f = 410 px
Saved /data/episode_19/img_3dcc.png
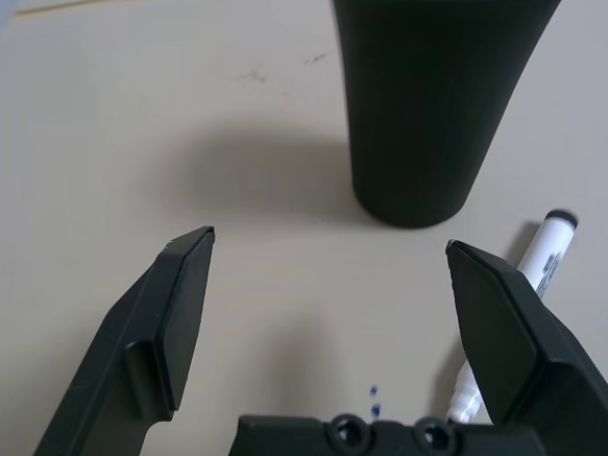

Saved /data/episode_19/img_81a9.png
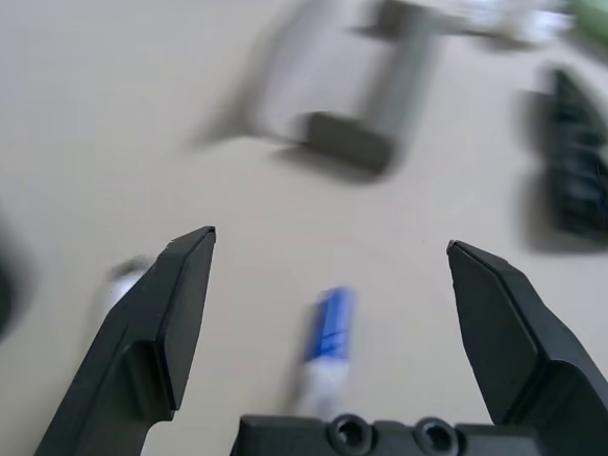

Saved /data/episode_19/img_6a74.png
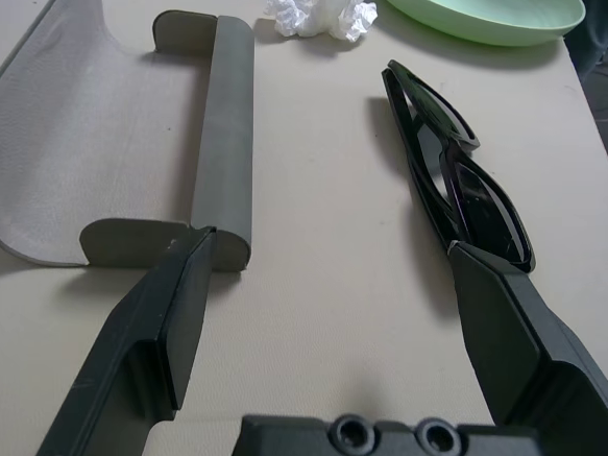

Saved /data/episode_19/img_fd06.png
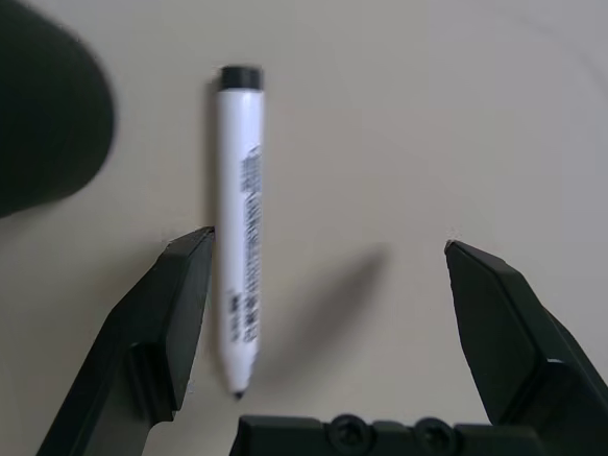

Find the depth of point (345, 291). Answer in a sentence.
The z-distance from the camera to point (345, 291) is 14.8 cm.
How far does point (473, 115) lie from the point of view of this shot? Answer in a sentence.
Along the camera's viewing axis, point (473, 115) is 13.6 cm out.
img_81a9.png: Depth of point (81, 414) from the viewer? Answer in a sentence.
The scene depth at point (81, 414) is 6.3 cm.
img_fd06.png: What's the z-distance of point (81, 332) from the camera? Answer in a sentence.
The depth of point (81, 332) is 14.9 cm.
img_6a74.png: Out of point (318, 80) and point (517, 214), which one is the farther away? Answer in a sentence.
Of the pair point (318, 80) and point (517, 214), the one farther out is point (318, 80).
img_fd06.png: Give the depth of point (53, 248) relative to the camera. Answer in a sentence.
The photo places point (53, 248) at a depth of 14.2 cm.
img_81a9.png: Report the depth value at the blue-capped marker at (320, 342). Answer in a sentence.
The distance between the lens and the blue-capped marker at (320, 342) is 18.9 cm.
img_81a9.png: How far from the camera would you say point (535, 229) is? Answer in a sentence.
The camera is separated from point (535, 229) by 23.5 cm.
